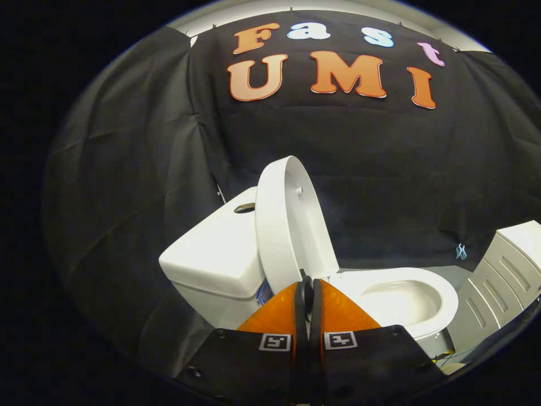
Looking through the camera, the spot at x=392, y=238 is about 99 centimetres away.
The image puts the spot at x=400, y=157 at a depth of 77 centimetres.
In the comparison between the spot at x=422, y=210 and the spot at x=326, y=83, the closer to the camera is the spot at x=326, y=83.
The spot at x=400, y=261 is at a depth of 104 centimetres.
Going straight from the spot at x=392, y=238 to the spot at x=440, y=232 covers 40 centimetres.
